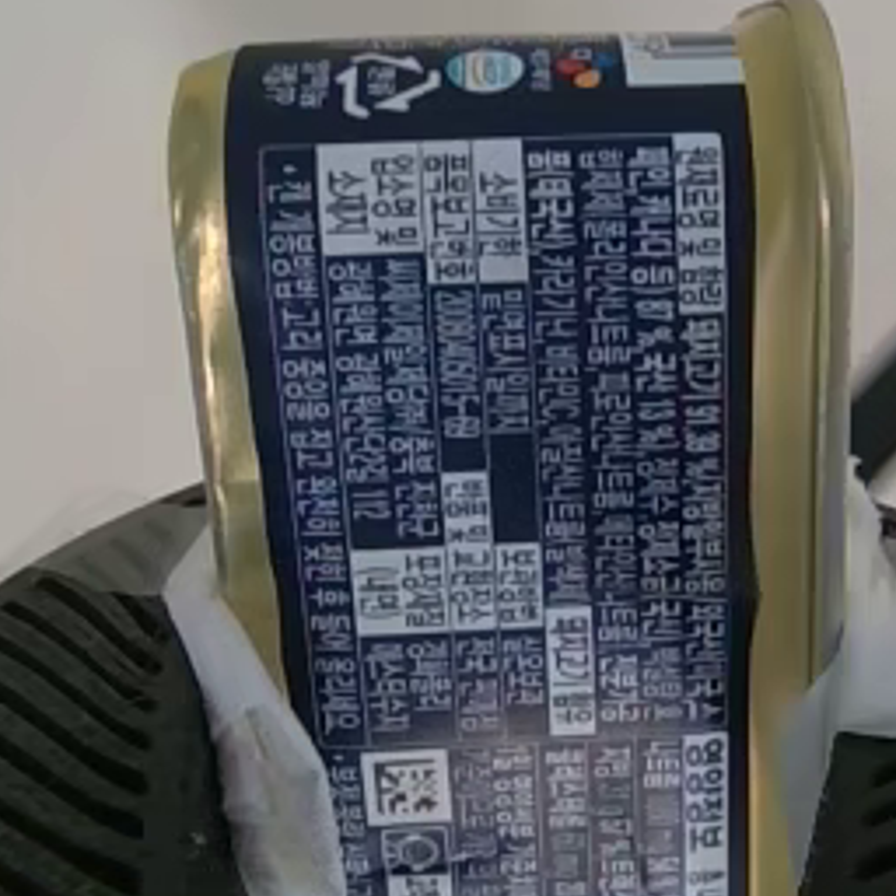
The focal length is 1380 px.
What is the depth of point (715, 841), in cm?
10.8
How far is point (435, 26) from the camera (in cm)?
22.9
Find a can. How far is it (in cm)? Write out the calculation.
Position in the image: (519, 288)
Opposite edges: (221, 559), (841, 503)
Apparent size = sqrt((841 - 221)^2 + (559 - 503)^2) = 623 px
Real size ≈ 4.5 cm
Distance from the camera = focal length * real size / apparent size = 1380 * 4.5 / 623 = 10.0 cm
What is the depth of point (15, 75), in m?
0.21
